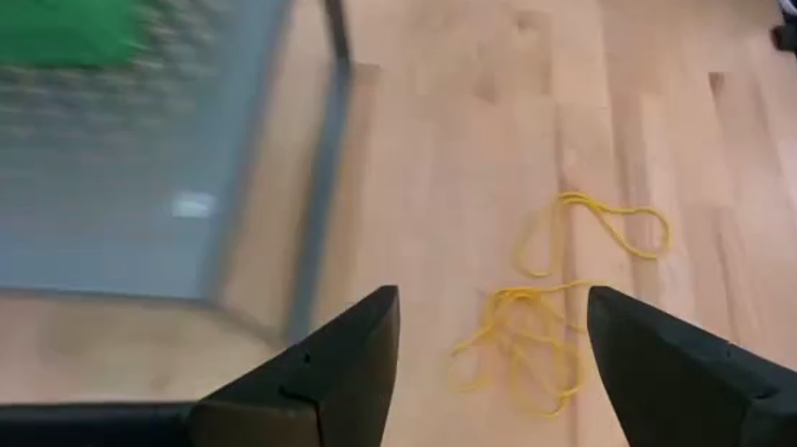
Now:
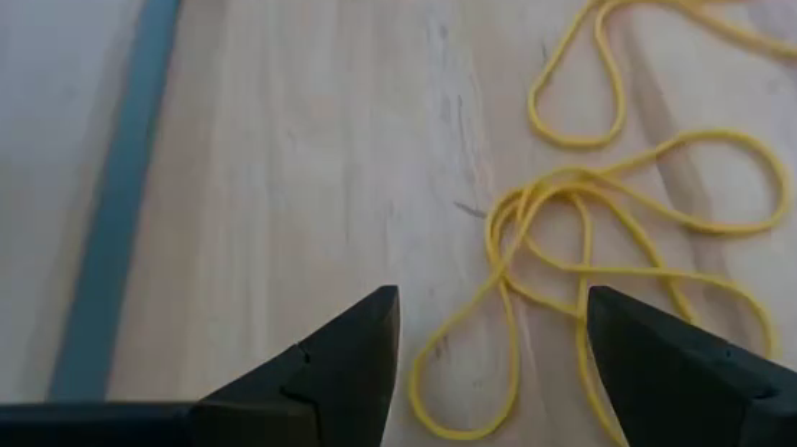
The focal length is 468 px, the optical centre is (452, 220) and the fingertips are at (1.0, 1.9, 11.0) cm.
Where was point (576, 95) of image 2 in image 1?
[538, 249]
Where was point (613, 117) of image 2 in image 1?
[551, 264]
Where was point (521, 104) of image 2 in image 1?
[513, 246]
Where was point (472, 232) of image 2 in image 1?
[479, 303]
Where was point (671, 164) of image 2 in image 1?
[569, 294]
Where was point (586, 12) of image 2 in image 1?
[553, 202]
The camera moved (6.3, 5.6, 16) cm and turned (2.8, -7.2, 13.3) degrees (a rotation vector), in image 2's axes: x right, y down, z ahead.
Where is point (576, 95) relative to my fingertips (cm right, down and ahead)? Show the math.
Same point in image 1: (538, 249)
Lens distortion: small
With the camera's turn undone = (538, 249) rotated by (-2.8, 7.2, -13.3) degrees = (608, 245)
Disparity in y = 245 − 95 = 150 px
Pixels from centre = 245 − 220 = 25 px
Depth = (focal length × move down − pixels from centre × move ahead) ÷ disparity = (468 × 5.6 − 25 × 16) ÷ 150 = (2620.8 − 400) ÷ 150 = 2220.8 ÷ 150 = 14.8 cm
Right of the camera = (x − centre x) × depth ÷ focal length = (576 − 452) × 14.8 ÷ 468 = 3.9 cm
Down from the camera = (y − centre y) × depth ÷ focal length = (95 − 220) × 14.8 ÷ 468 = -4.0 cm
Offset = (right, down, depth) − fingertips = (3.9, -4.0, 14.8) − (1.0, 1.9, 11.0) = (2.9, -5.9, 3.8) cm
Is that point where the fingertips would close? no
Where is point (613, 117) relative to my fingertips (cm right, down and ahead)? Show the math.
Same point in image 1: (551, 264)
Lens distortion: small
With the camera's turn undone = (551, 264) rotated by (-2.8, 7.2, -13.3) degrees = (625, 257)
Disparity in y = 257 − 117 = 140 px
Pixels from centre = 257 − 220 = 37 px
Depth = (focal length × move down − pixels from centre × move ahead) ÷ disparity = (468 × 5.6 − 37 × 16) ÷ 140 = (2620.8 − 592) ÷ 140 = 2028.8 ÷ 140 = 14.5 cm
Right of the camera = (x − centre x) × depth ÷ focal length = (613 − 452) × 14.5 ÷ 468 = 5.0 cm
Down from the camera = (y − centre y) × depth ÷ focal length = (117 − 220) × 14.5 ÷ 468 = -3.2 cm
Offset = (right, down, depth) − fingertips = (5.0, -3.2, 14.5) − (1.0, 1.9, 11.0) = (4.0, -5.1, 3.5) cm
Is that point where the fingertips would close? no
